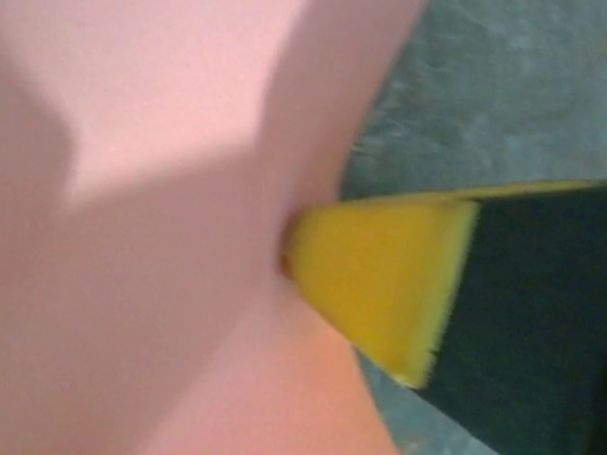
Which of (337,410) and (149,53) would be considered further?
(337,410)

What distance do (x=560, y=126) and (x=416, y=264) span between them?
0.17 meters

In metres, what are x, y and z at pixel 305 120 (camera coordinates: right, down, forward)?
(0.001, -0.022, 0.141)

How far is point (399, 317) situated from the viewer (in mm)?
115

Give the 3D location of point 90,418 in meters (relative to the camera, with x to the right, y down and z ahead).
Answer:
(-0.033, 0.030, 0.104)

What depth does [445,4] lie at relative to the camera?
0.19m

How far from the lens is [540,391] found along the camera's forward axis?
0.12 metres

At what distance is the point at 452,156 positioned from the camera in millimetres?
192

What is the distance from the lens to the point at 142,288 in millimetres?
111

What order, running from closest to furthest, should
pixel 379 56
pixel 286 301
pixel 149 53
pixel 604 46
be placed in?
pixel 149 53 < pixel 286 301 < pixel 379 56 < pixel 604 46

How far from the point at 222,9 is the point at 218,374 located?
0.07m

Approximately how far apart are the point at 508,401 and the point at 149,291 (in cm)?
6.5

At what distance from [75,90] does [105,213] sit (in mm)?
19

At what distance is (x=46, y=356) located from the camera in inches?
3.87

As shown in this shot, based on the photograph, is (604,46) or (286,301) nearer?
(286,301)

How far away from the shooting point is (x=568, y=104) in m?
0.27

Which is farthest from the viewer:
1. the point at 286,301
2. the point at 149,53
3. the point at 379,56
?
the point at 379,56

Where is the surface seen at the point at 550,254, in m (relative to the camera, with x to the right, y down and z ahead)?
(0.042, 0.005, 0.112)

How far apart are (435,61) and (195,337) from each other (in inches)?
4.19

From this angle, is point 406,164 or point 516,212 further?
point 406,164

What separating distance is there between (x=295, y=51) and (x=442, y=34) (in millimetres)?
64

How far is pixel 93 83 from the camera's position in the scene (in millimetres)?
103

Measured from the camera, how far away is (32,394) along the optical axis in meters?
0.10
